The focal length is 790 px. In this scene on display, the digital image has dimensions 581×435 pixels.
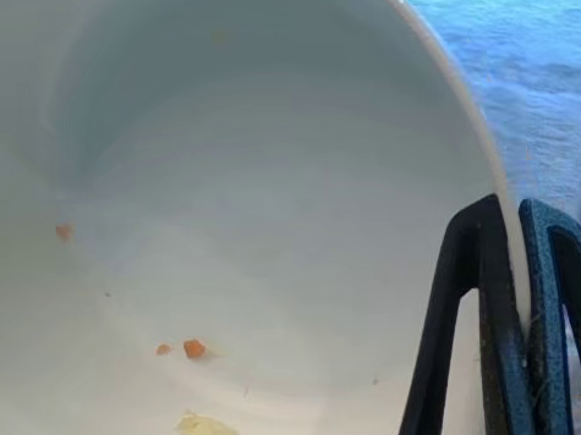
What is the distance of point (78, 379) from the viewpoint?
0.608ft

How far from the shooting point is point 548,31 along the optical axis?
1.426 m

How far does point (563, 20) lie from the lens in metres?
1.448

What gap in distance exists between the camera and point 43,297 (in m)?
0.186

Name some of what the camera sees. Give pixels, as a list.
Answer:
- dish (130, 212)

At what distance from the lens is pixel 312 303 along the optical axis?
18.1 centimetres

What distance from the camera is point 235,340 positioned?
0.187m
